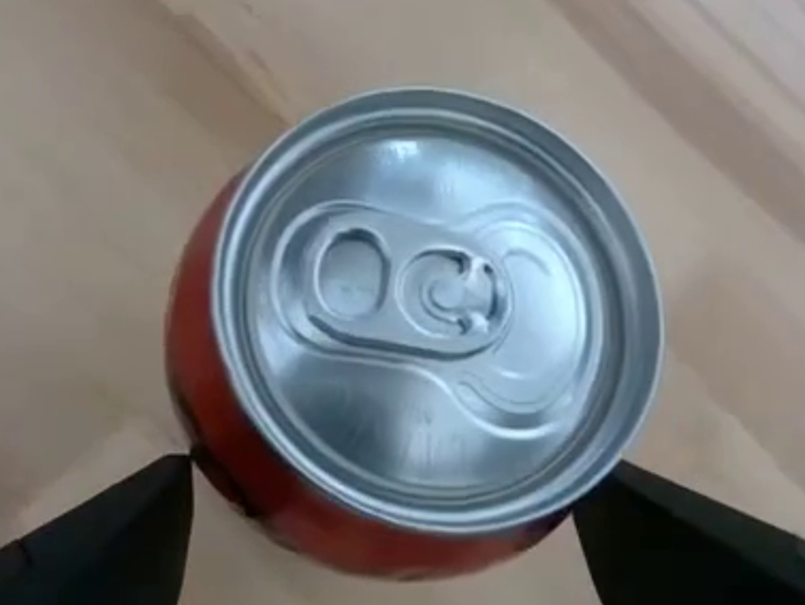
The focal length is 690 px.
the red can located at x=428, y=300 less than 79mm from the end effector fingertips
yes
